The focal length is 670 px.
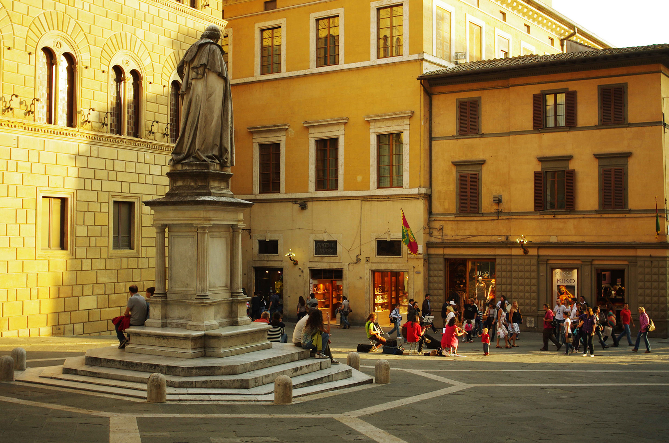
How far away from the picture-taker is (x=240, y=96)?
109 feet

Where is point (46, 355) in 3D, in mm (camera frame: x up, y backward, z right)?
(-3259, -16406, -7007)

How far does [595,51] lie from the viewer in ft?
88.4

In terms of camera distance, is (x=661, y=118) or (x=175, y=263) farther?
(x=661, y=118)

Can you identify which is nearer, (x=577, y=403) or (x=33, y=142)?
(x=577, y=403)

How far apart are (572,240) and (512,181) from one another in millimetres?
3301

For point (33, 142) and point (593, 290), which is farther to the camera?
point (593, 290)

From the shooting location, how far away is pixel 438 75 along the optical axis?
28.0 m

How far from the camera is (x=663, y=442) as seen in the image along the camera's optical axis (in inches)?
386

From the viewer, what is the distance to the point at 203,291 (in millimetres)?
12703

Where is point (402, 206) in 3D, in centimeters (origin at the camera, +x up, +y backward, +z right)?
(66, -2888, 293)

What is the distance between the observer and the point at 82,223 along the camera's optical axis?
2216cm

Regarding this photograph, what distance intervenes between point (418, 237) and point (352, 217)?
324 centimetres

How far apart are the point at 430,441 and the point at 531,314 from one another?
1815 cm

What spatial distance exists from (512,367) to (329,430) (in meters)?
9.08

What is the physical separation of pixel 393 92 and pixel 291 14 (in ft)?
22.4

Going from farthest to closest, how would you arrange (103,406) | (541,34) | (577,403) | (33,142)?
1. (541,34)
2. (33,142)
3. (577,403)
4. (103,406)

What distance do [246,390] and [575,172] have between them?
18898 mm

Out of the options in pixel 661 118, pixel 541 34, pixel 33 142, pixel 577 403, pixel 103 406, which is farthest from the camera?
pixel 541 34

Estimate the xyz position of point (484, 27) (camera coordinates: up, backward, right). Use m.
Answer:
(9.55, -33.22, 7.38)

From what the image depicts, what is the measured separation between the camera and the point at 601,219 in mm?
25703

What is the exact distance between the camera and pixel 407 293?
2856 cm

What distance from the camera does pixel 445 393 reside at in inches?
524
